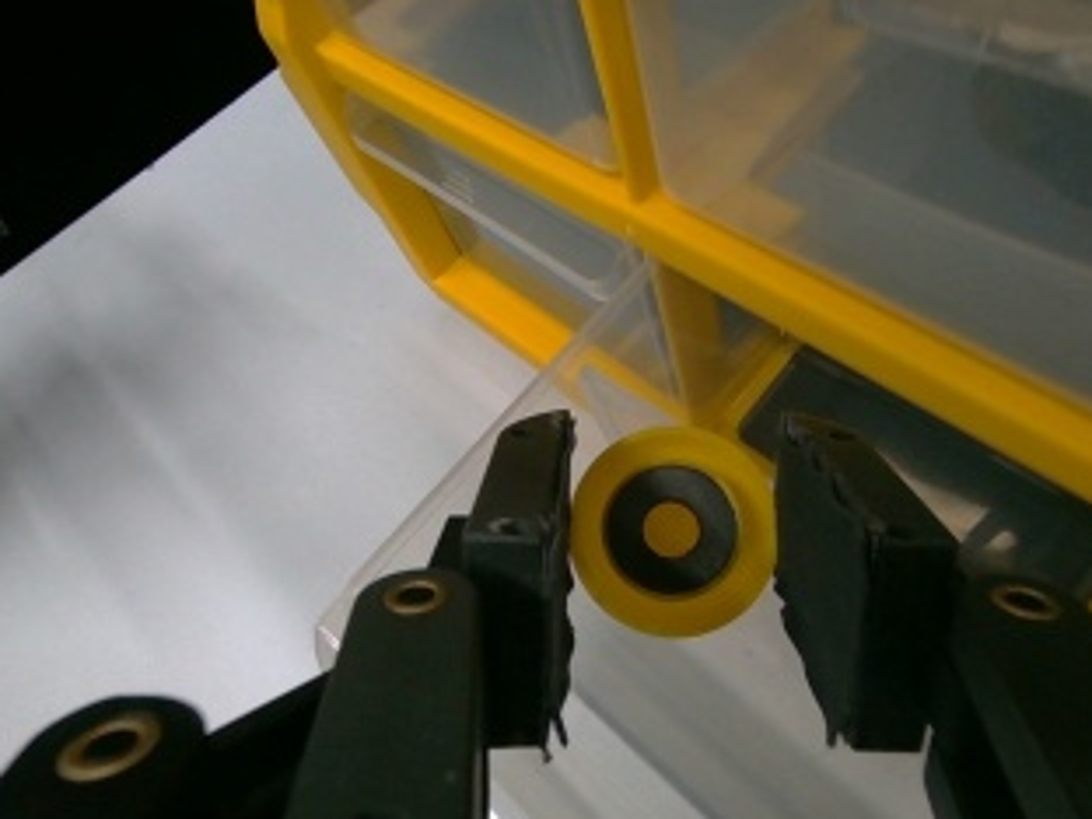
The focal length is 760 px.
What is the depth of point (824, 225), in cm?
12.4
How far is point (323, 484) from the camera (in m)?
0.288
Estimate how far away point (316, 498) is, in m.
0.285
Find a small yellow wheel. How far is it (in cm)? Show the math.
Position in the image: (673, 498)
Opposite edges: (673, 428), (673, 635)
Size in the image = 635 - 428 = 207 px
True size ≈ 2.4 cm
Distance = focal length * true size / size in the image = 760 * 2.4 / 207 = 8.8 cm
